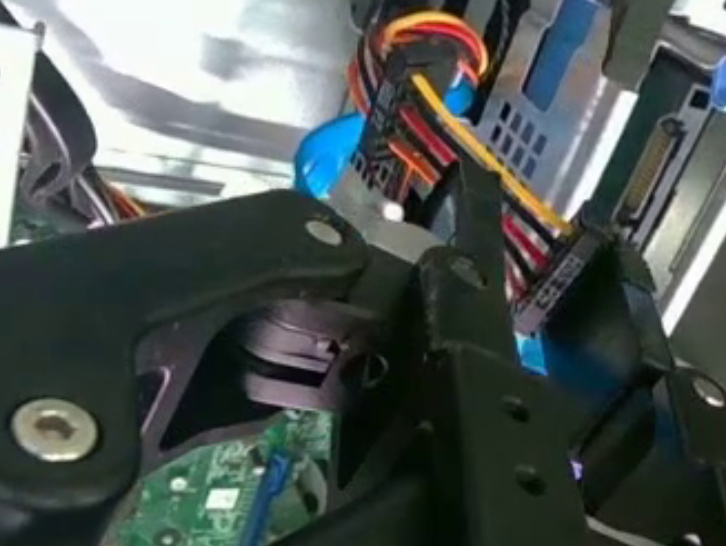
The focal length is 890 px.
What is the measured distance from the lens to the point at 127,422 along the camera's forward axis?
0.242 ft

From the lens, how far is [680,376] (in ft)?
0.395

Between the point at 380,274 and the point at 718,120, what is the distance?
11.0cm

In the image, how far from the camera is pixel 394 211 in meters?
0.270

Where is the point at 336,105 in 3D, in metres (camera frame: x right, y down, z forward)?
(-0.009, -0.062, 0.333)

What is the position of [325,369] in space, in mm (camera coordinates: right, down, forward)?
(-5, 13, 116)

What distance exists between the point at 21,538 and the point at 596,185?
6.22 inches

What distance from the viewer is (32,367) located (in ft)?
0.246

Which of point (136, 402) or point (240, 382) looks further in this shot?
point (240, 382)

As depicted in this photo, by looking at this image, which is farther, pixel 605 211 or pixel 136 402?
pixel 605 211

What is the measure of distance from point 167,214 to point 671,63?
0.128 meters

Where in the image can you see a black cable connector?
(547, 278)

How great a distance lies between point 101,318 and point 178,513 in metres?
0.336

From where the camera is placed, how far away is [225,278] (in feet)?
0.317

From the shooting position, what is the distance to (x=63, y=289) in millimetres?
85

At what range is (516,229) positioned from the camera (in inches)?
5.98

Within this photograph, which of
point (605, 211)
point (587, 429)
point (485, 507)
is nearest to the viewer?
point (485, 507)

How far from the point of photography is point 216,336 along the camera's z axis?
105mm
